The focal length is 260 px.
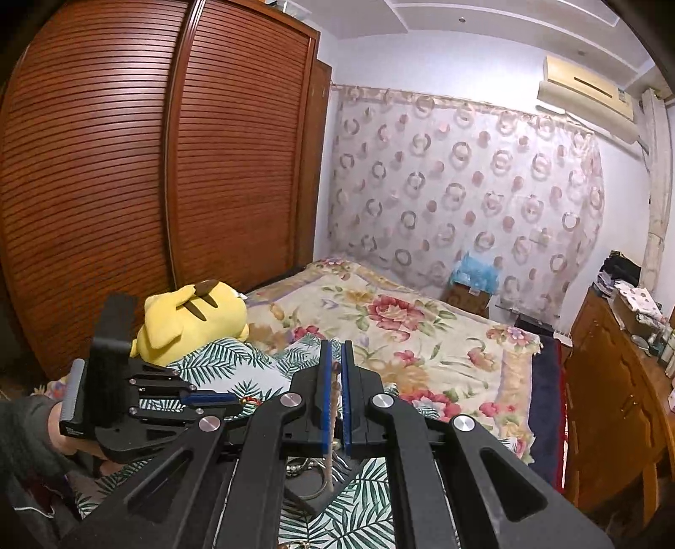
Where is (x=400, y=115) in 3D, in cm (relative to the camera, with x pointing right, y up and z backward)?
(51.1, 134.8, -171.6)

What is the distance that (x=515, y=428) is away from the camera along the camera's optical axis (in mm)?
612

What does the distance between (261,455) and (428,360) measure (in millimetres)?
997

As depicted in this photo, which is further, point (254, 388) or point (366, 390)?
point (254, 388)

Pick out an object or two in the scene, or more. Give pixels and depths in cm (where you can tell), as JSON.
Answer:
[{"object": "tray", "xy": [309, 492], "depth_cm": 26.1}, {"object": "long cream bead necklace", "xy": [335, 390]}, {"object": "slatted wooden wardrobe", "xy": [126, 169], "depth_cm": 59.1}]

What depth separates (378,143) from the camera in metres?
1.89

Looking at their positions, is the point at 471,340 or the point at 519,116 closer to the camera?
the point at 471,340

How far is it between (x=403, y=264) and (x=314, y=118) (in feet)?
4.74

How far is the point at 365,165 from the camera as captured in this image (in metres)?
2.03

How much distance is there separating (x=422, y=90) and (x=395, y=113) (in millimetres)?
315

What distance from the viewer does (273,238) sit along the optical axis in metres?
1.31

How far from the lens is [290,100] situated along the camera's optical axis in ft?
3.37

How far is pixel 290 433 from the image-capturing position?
0.222 ft

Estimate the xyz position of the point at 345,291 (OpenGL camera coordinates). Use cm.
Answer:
(4.9, -3.4, -134.0)

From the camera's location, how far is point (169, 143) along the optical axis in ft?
2.16

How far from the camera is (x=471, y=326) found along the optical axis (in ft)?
3.80

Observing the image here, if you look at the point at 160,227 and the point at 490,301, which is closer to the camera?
the point at 160,227

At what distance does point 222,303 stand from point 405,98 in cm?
198.5
